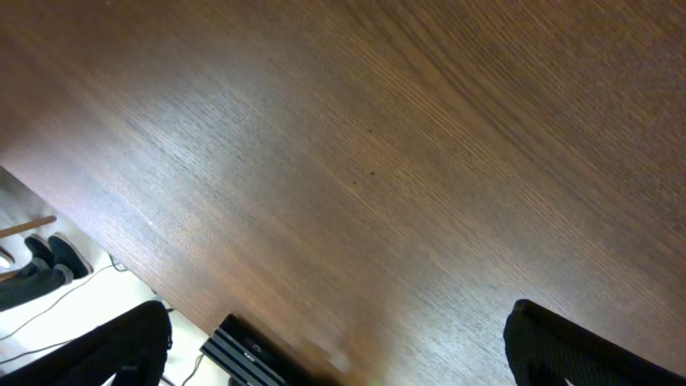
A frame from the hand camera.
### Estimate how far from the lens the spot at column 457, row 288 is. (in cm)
Roughly 28.9 cm from the viewpoint.

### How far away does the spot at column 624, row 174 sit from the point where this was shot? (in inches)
Roughly 8.6 in from the viewpoint.

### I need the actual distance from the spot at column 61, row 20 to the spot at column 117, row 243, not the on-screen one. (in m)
Roughly 0.232 m.

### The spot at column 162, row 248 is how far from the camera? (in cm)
38.0 cm from the camera.

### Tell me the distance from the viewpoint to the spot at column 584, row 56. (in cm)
Roughly 20.2 cm from the viewpoint.

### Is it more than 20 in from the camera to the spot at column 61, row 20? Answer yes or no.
No

